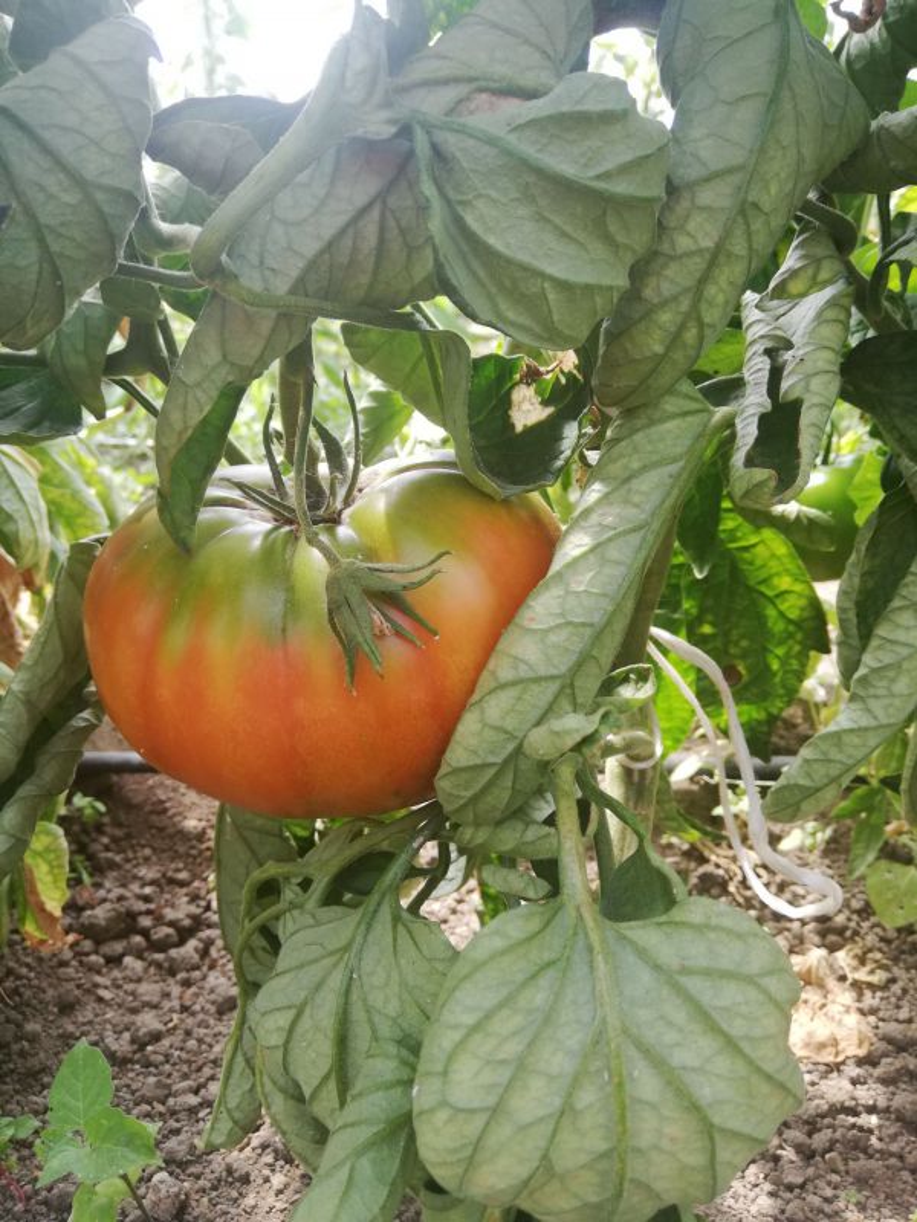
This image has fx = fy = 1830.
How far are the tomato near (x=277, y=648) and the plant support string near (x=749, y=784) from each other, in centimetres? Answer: 16.3cm
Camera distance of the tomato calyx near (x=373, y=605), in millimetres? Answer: 408mm
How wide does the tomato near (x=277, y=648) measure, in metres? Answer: 0.105m
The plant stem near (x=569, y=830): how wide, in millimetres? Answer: 5mm
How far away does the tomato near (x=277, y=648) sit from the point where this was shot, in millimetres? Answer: 410mm
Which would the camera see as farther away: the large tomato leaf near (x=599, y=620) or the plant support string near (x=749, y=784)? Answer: The plant support string
